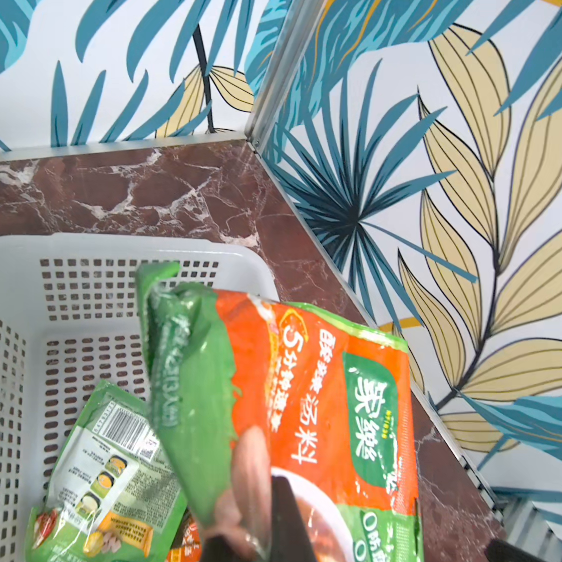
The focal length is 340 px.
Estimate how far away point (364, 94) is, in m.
0.495
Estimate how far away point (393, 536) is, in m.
0.121
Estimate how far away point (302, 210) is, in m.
0.663
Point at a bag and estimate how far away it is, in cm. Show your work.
Location: (100, 535)
Edge pixels: (50, 479), (175, 533)
Span in pixels = √((175 - 50)² + (533 - 479)²) = 136 px
Real span ≈ 11.1 cm
Depth = focal length × real span / span in pixels = 340 × 11.1 / 136 = 27.8 cm
